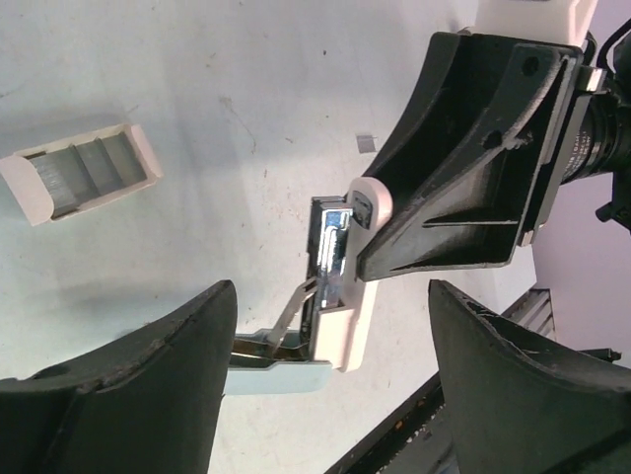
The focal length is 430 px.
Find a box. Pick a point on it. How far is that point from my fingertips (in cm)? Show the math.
Where the fingertips would meet: at (331, 289), depth ≈ 14.9 cm
Box: at (71, 175), depth ≈ 19.4 cm
Ahead = object depth − fingertip depth = 19.4 − 14.9 = 4.5 cm
Right of the fingertips ≈ -12.1 cm
Down from the fingertips ≈ -4.7 cm
Distance = √(ahead² + right² + down²) = √(4.5² + (-12.1)² + (-4.7)²) = 13.7 cm
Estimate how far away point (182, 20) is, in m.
0.254
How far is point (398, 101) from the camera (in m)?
0.442
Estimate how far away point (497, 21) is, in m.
0.199
